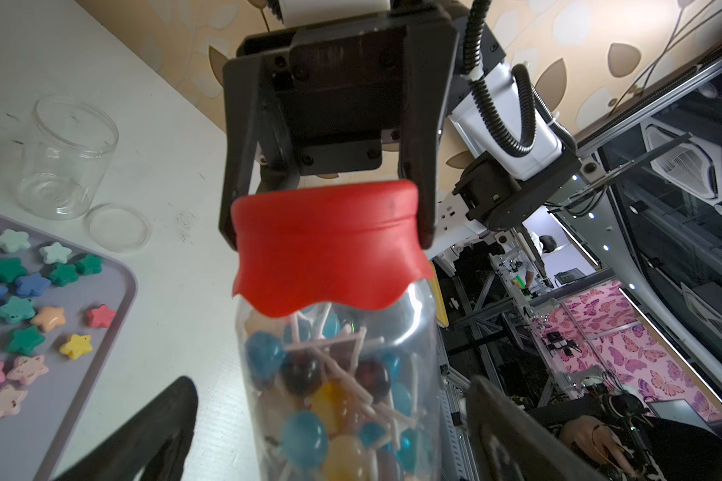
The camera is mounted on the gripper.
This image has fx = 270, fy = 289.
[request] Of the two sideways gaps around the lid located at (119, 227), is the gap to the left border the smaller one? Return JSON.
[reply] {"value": "yes"}
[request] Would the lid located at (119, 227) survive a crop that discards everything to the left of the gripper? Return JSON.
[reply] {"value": "no"}
